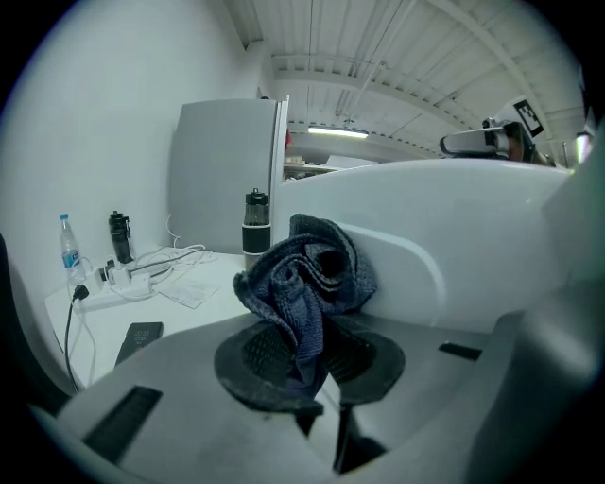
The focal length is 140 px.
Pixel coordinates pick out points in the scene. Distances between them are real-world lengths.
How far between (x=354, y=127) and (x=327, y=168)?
1227 millimetres

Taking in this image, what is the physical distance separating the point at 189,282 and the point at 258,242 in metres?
0.24

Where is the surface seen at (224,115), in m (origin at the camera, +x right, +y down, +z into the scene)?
(-0.364, -0.563, 0.494)

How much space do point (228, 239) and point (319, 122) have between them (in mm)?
3400

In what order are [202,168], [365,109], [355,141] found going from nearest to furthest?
[202,168] < [365,109] < [355,141]

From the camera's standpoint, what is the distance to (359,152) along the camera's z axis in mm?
3169

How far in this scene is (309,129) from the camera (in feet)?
7.74

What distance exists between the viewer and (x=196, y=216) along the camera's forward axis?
0.58 meters

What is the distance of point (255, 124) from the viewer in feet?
1.75

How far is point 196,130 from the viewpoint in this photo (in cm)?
48.4

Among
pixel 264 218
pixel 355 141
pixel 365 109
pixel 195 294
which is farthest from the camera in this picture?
pixel 355 141

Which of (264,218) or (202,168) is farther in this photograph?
(202,168)

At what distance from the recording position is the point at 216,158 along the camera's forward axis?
540 millimetres

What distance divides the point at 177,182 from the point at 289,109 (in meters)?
2.91

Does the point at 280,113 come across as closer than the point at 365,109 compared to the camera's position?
Yes

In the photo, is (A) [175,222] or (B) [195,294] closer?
(B) [195,294]

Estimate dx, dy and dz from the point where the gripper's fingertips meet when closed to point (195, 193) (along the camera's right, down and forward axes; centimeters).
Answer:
(-50.6, -25.5, 44.6)

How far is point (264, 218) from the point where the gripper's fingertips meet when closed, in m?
0.37

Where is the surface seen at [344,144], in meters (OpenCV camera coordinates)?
(1.038, -2.320, 3.136)

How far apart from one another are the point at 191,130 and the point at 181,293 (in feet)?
2.33

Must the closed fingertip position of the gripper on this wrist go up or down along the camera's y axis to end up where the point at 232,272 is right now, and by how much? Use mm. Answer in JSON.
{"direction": "down", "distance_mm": 66}

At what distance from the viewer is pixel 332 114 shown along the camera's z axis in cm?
236.4

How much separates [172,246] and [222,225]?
335 mm

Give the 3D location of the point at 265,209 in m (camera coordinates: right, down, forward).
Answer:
(-0.119, -0.087, 0.438)

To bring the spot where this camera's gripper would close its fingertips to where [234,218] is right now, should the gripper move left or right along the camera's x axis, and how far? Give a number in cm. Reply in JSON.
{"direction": "left", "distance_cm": 32.0}

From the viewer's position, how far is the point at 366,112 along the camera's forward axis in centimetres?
208.4

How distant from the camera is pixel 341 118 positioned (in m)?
2.45
